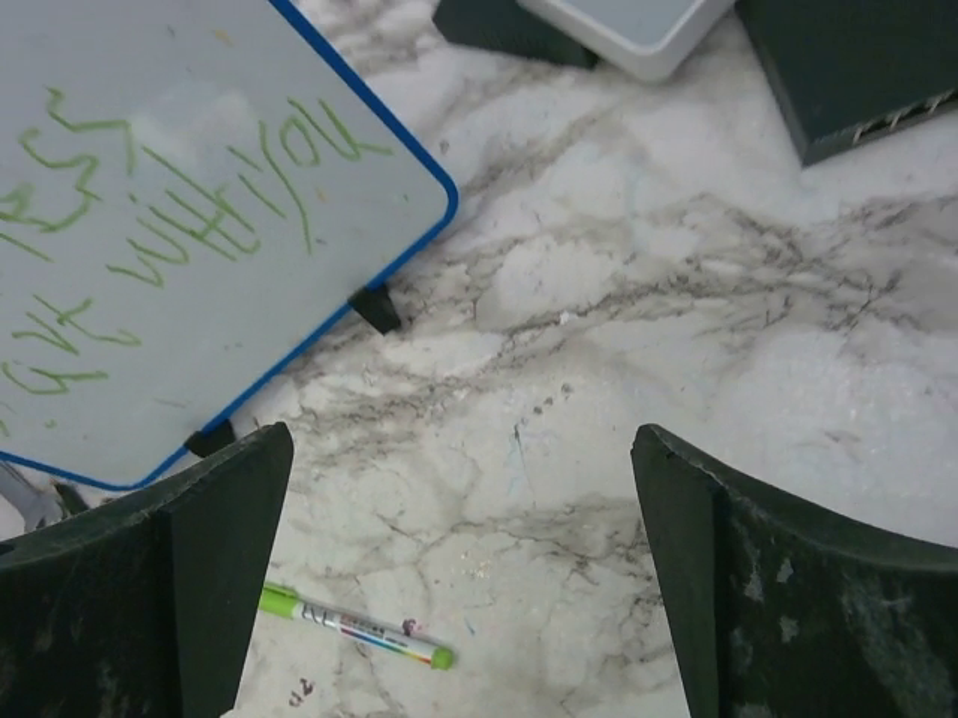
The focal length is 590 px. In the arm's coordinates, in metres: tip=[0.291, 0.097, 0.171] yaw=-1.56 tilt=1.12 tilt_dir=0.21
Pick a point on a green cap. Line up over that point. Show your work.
Green cap: pixel (443, 657)
Going straight down, the gripper lands at: (601, 462)
Offset right in the picture ≈ -0.088 m
Offset up in the picture ≈ -0.097 m
Picture right, in the arm's axes = (cos(yaw), sin(yaw)) = (cos(-1.56), sin(-1.56)) = (0.011, -1.000)
Picture up, in the arm's axes = (-sin(yaw), cos(yaw)) = (1.000, 0.011)
Move = offset right × picture right + offset up × picture up = -0.088 × (0.011, -1.000) + (-0.097) × (1.000, 0.011) = (-0.098, 0.087) m
Goal = tip + move = (0.291, 0.097) + (-0.098, 0.087) = (0.193, 0.184) m
Length of the move = √((-0.098)² + 0.087²) = 0.131 m
Already lined up (within 0.02 m)? 0.131 ≥ 0.02, so no
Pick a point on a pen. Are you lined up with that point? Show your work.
Pen: pixel (277, 599)
Going straight down, the gripper lands at: (601, 462)
Offset right in the picture ≈ -0.199 m
Offset up in the picture ≈ -0.075 m
Picture right, in the arm's axes = (cos(yaw), sin(yaw)) = (cos(-1.56), sin(-1.56)) = (0.011, -1.000)
Picture up, in the arm's axes = (-sin(yaw), cos(yaw)) = (1.000, 0.011)
Move = offset right × picture right + offset up × picture up = -0.199 × (0.011, -1.000) + (-0.075) × (1.000, 0.011) = (-0.077, 0.198) m
Goal = tip + move = (0.291, 0.097) + (-0.077, 0.198) = (0.214, 0.295) m
Length of the move = √((-0.077)² + 0.198²) = 0.212 m
Lined up (within 0.02 m)? 0.212 ≥ 0.02, so no
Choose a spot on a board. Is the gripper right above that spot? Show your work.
Board: pixel (207, 180)
Going straight down, the gripper lands at: (601, 462)
Offset right in the picture ≈ -0.147 m
Offset up in the picture ≈ 0.128 m
Picture right, in the arm's axes = (cos(yaw), sin(yaw)) = (cos(-1.56), sin(-1.56)) = (0.011, -1.000)
Picture up, in the arm's axes = (-sin(yaw), cos(yaw)) = (1.000, 0.011)
Move = offset right × picture right + offset up × picture up = -0.147 × (0.011, -1.000) + 0.128 × (1.000, 0.011) = (0.126, 0.148) m
Goal = tip + move = (0.291, 0.097) + (0.126, 0.148) = (0.417, 0.245) m
Length of the move = √(0.126² + 0.148²) = 0.194 m
Lined up (within 0.02 m)? 0.194 ≥ 0.02, so no
